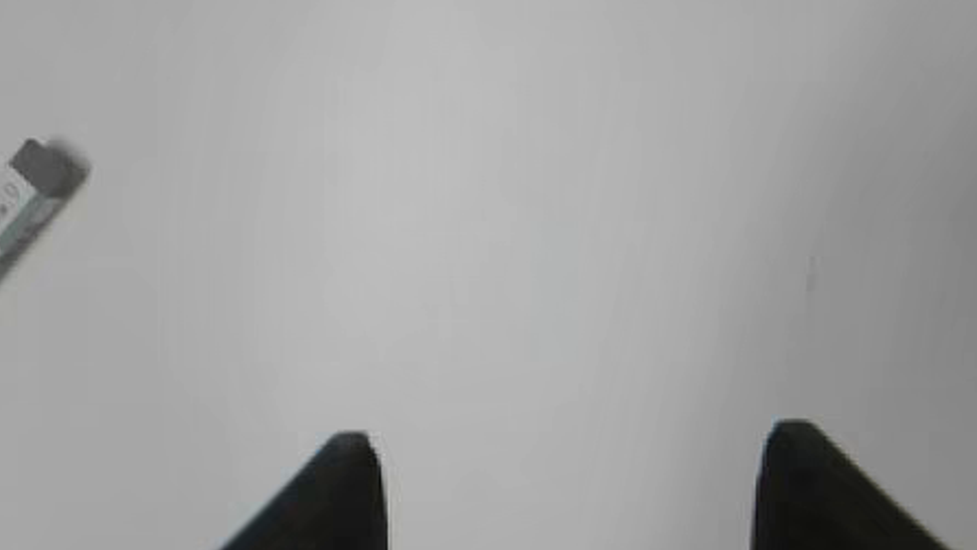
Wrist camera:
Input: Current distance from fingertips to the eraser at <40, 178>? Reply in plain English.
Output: I'd put it at 24.3 centimetres.
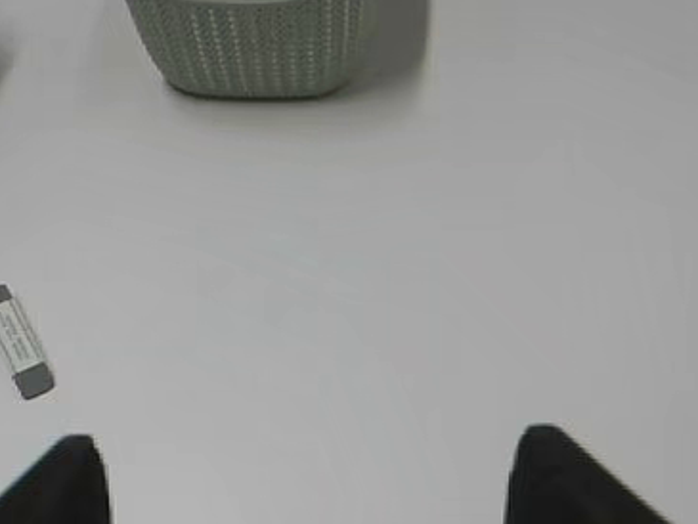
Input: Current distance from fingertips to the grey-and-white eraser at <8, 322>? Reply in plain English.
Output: I'd put it at 35.5 centimetres.
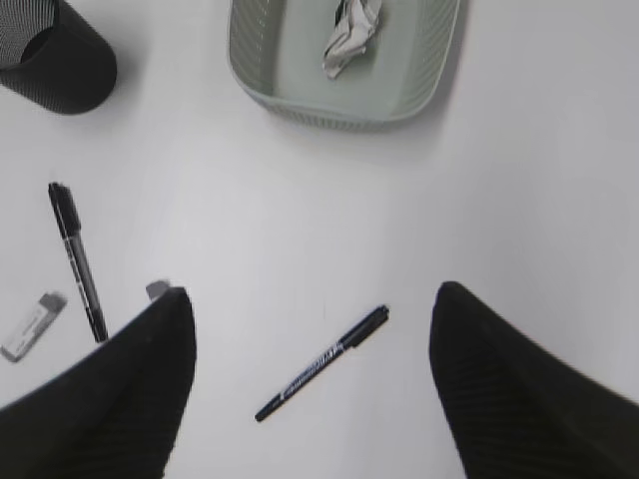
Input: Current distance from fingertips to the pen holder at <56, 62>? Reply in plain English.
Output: I'd put it at 31.6 centimetres.
